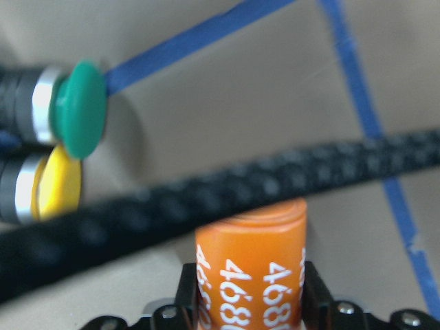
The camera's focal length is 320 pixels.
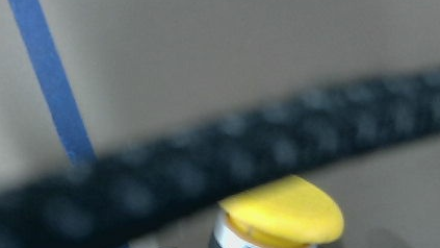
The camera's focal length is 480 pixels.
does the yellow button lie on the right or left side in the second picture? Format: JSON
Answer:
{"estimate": "right"}
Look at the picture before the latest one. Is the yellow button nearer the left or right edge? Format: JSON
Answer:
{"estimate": "left"}
